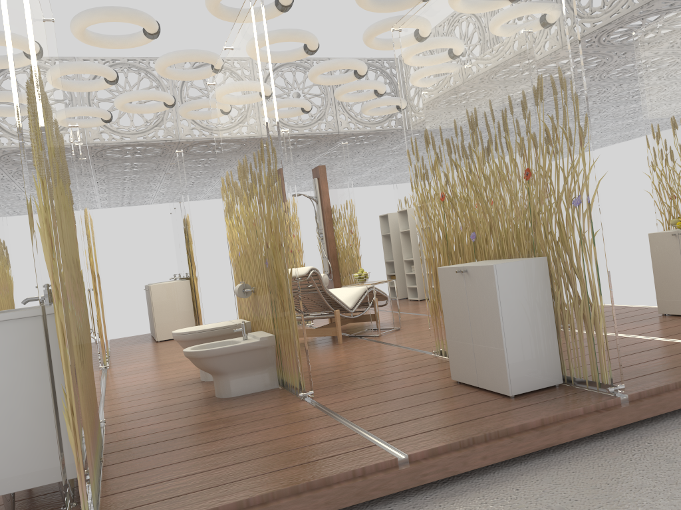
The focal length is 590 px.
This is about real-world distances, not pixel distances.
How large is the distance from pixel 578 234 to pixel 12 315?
8.69 feet

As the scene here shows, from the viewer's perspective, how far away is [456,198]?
4.07 m

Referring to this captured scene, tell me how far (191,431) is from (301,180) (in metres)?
11.4

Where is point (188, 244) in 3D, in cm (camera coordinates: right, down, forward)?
(-210, -14, 814)

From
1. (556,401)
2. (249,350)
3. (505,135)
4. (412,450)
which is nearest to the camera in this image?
(412,450)

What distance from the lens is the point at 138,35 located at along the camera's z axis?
527 centimetres

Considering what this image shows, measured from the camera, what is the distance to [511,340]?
3.17 m

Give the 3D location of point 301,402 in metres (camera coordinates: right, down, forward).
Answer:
(-0.24, 0.92, 3.69)

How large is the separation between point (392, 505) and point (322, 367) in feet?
7.75

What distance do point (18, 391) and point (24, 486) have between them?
0.37 metres

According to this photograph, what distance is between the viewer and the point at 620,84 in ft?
27.9

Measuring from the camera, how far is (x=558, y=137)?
3104 mm

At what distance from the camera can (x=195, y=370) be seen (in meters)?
5.42

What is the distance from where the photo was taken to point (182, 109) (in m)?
7.71

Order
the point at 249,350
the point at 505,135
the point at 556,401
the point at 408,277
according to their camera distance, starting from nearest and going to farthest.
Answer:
the point at 556,401, the point at 505,135, the point at 249,350, the point at 408,277

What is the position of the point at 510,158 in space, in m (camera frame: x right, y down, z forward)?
(1.00, -0.57, 3.49)

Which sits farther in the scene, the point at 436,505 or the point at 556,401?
the point at 556,401

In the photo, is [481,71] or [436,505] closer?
[436,505]

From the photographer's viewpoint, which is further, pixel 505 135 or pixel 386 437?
pixel 505 135

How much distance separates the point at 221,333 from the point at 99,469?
217 centimetres

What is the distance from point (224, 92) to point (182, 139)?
3988mm

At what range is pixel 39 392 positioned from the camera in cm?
235

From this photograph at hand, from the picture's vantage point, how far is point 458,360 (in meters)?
3.60
